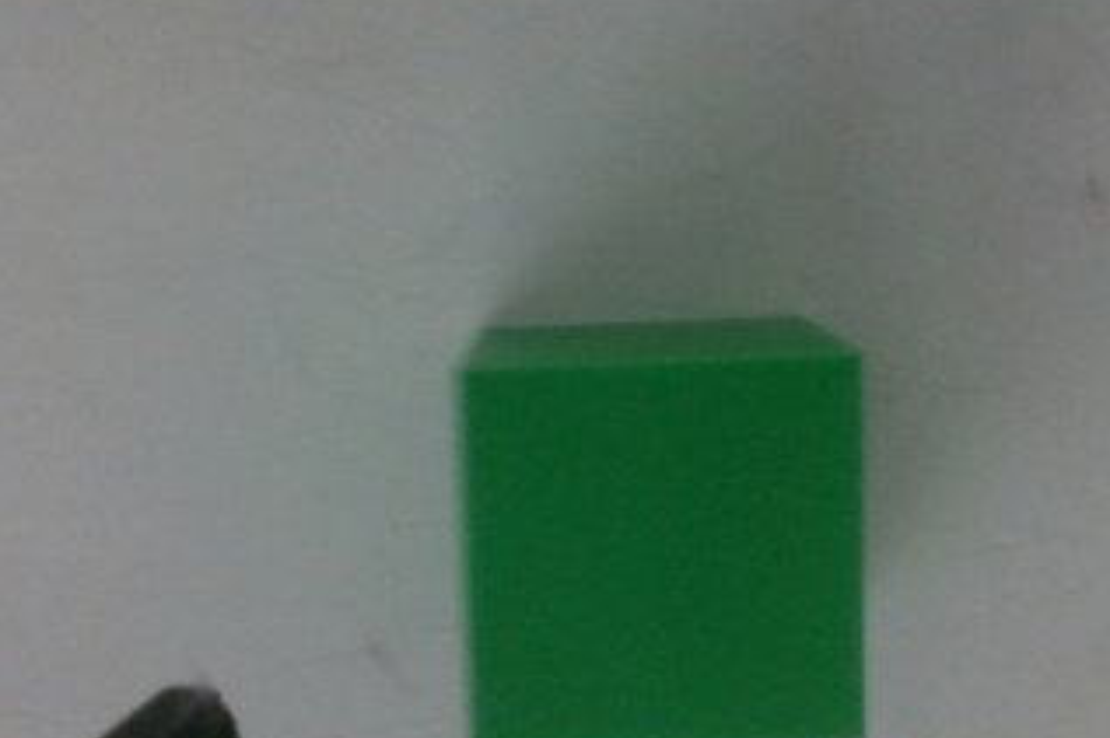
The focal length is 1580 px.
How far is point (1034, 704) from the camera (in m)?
0.254
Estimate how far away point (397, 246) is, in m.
0.241
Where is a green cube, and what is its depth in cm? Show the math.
Location: (663, 540)
Edge pixels: (464, 546), (863, 529)
Apparent size = √((863 - 464)² + (546 - 529)²) = 399 px
True size ≈ 5.1 cm
Depth = focal length · true size / apparent size = 1580 · 5.1 / 399 = 20.2 cm
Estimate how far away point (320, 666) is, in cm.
24.6
